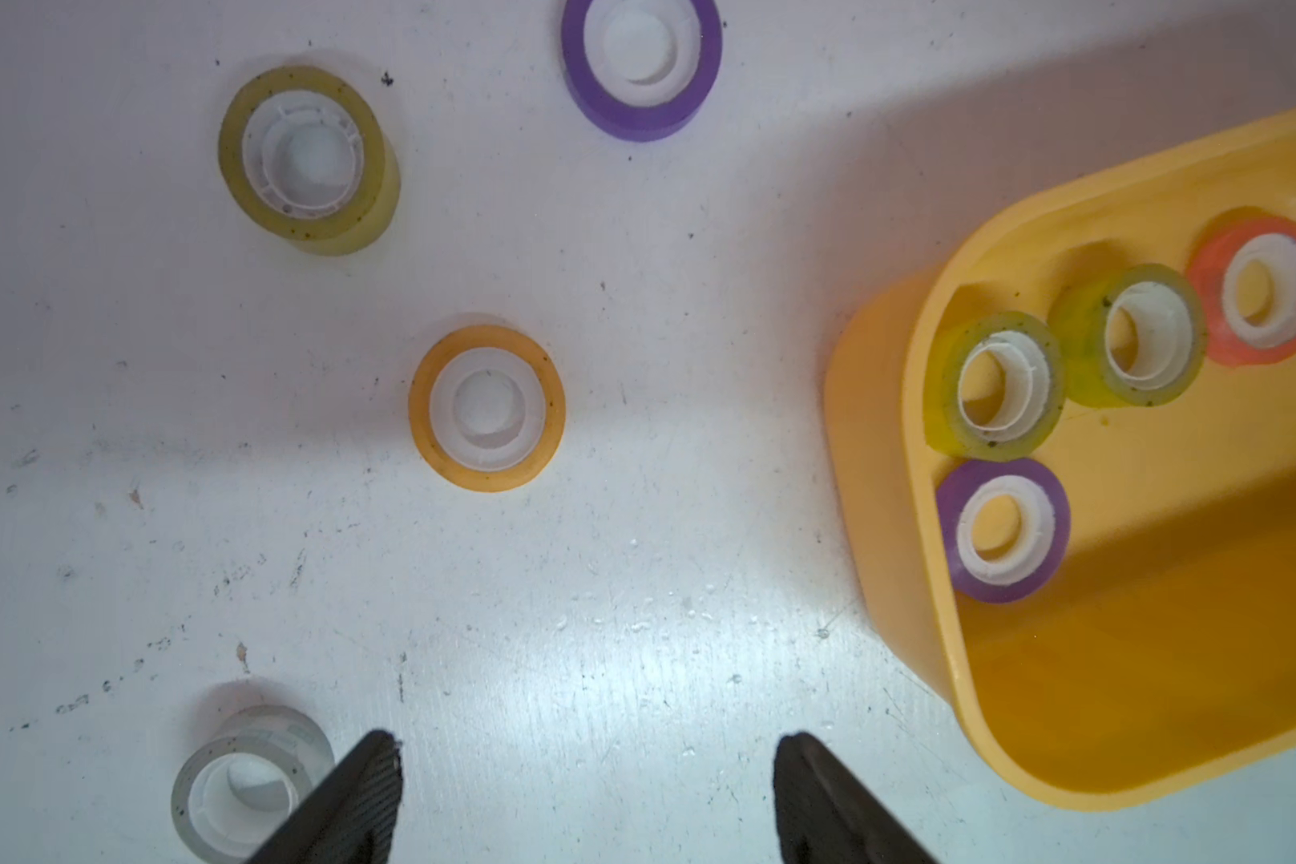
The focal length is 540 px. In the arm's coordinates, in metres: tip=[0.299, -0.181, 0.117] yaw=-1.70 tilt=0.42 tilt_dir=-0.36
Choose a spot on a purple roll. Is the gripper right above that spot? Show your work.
Purple roll: pixel (638, 34)
Going straight down, the gripper lands at: (554, 586)
Gap right in the image ≈ 0.029 m
Gap up in the image ≈ 0.180 m
Image right, in the arm's axes = (cos(yaw), sin(yaw)) = (cos(-1.70), sin(-1.70)) = (-0.129, -0.992)
Image up, in the arm's axes = (-sin(yaw), cos(yaw)) = (0.992, -0.129)
Move = gap right · image right + gap up · image up = 0.029 · (-0.129, -0.992) + 0.180 · (0.992, -0.129) = (0.175, -0.052) m
New position = tip + move = (0.299, -0.181) + (0.175, -0.052) = (0.474, -0.233) m
Length of the move = √(0.175² + (-0.052)²) = 0.183 m
Lined up (within 0.02 m)? 0.183 ≥ 0.02, so no
